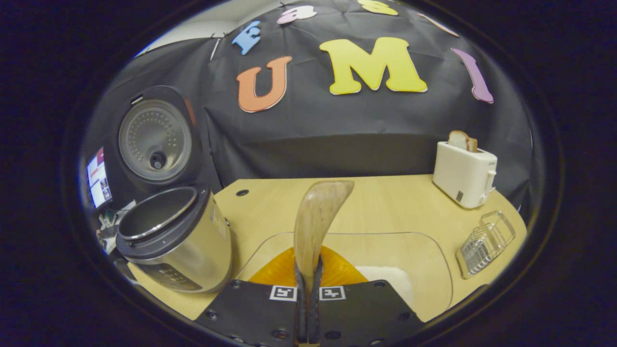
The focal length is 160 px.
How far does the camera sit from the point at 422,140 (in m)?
0.430

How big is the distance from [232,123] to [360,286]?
0.923 meters

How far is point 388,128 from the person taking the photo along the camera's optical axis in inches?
18.32

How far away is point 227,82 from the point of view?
624mm

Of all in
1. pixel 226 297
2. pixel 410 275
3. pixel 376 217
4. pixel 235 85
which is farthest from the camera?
pixel 235 85

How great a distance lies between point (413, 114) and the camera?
1.297 feet

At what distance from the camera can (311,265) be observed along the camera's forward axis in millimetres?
91

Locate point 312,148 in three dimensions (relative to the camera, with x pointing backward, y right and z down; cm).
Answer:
(-63.0, 2.8, -18.6)

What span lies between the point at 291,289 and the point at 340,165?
1.969 feet

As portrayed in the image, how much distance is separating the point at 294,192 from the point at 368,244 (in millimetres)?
327

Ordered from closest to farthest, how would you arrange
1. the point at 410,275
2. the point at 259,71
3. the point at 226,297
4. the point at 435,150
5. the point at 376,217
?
the point at 226,297 → the point at 410,275 → the point at 376,217 → the point at 435,150 → the point at 259,71

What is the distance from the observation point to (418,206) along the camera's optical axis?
0.337m

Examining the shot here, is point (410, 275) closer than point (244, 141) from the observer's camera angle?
Yes

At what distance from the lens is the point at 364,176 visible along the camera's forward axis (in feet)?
2.008

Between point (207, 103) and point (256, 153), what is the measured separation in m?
0.557

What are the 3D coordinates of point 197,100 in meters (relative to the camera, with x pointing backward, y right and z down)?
(-0.667, -0.672, -0.616)

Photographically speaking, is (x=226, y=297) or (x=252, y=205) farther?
(x=252, y=205)

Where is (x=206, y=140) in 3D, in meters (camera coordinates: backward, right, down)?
(-0.816, -0.625, -0.342)

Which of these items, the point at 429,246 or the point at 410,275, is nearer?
the point at 410,275

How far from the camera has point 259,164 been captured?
79.6cm

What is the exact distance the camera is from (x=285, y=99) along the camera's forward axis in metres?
0.569

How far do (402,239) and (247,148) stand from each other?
31.48 inches

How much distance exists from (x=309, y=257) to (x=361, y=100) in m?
0.574
